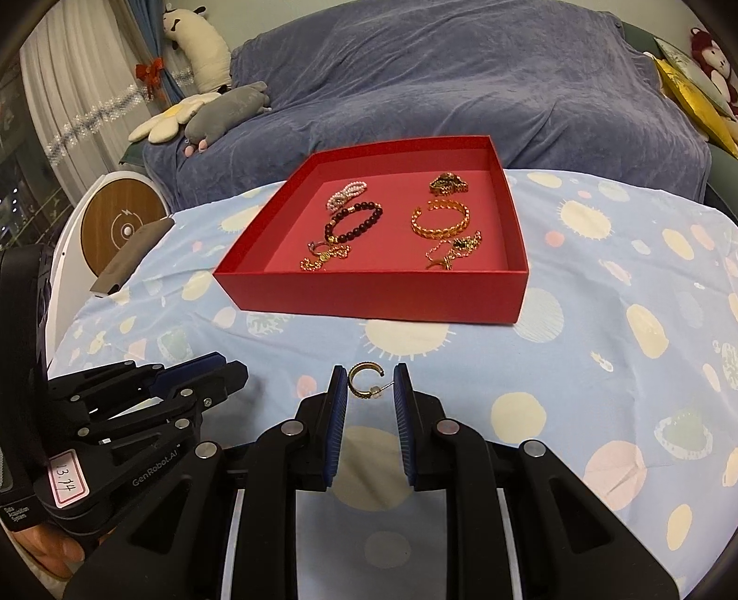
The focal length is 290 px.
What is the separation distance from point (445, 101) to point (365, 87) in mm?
432

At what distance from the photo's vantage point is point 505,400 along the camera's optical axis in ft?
0.499

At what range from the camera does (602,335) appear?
0.154 meters

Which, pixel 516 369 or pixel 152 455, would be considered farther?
pixel 516 369

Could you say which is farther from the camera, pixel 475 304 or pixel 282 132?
pixel 282 132

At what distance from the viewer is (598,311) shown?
16.6 centimetres

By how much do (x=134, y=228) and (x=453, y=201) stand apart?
1.219m

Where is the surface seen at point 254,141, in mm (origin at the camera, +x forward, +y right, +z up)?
(814, -389, 536)

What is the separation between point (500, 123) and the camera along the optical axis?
58.6cm

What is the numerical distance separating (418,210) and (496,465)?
0.846 feet

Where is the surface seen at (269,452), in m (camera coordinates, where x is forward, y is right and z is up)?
(0.066, -0.027, -0.041)

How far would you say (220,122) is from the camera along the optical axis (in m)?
0.911

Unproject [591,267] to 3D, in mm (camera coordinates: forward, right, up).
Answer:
(192, 190, 27)

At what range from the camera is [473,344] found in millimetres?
182

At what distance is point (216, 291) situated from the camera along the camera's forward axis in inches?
11.19

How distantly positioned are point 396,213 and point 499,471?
272 millimetres

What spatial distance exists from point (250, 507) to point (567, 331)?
20.6cm

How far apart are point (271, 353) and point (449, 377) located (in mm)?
133

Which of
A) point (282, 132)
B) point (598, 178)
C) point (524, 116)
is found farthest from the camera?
point (282, 132)

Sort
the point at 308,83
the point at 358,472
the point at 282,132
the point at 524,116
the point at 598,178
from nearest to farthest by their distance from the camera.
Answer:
the point at 358,472, the point at 598,178, the point at 524,116, the point at 282,132, the point at 308,83

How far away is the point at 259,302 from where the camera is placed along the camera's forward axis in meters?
0.234

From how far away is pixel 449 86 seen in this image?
0.696 m

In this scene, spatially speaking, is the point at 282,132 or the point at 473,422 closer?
the point at 473,422
